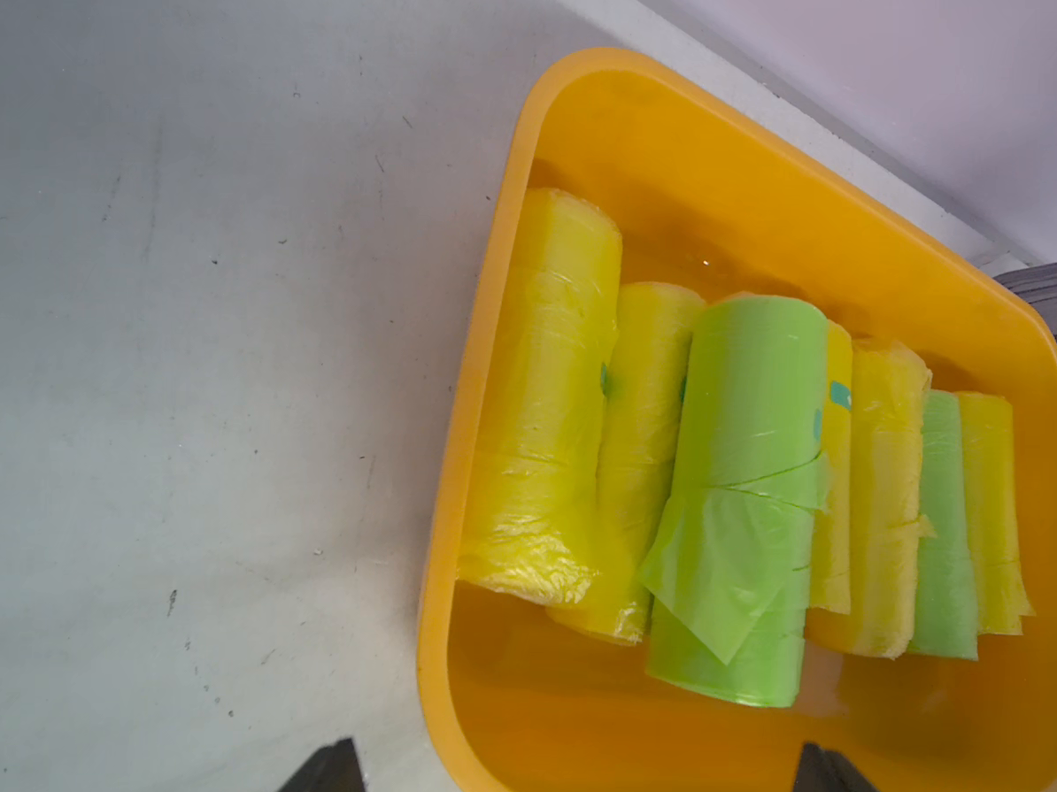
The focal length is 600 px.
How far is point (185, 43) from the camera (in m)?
0.208
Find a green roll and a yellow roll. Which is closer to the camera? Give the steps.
Green roll: at (948, 615), depth ≈ 29.8 cm
Yellow roll: at (529, 523), depth ≈ 19.1 cm
Comparison: 19.1 < 29.8
Answer: yellow roll
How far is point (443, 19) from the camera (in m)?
0.258
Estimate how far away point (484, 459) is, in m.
0.192
